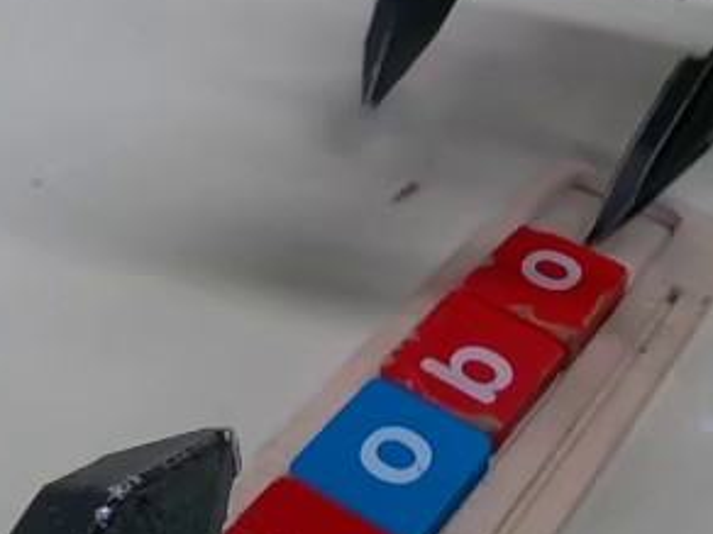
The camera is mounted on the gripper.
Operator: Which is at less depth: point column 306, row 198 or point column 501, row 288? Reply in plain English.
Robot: Between point column 501, row 288 and point column 306, row 198, the nearer to the camera turns out to be point column 501, row 288.
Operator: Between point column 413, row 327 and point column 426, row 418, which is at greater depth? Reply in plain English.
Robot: Between point column 413, row 327 and point column 426, row 418, the greater distance from the camera belongs to point column 413, row 327.
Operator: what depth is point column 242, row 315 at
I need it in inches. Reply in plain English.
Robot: The camera sees point column 242, row 315 at a depth of 9.3 inches.
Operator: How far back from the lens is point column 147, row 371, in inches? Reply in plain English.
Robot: From the lens, point column 147, row 371 is about 8.8 inches away.
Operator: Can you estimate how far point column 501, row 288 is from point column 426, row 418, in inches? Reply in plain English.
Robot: Point column 426, row 418 and point column 501, row 288 sit about 1.7 inches from each other.
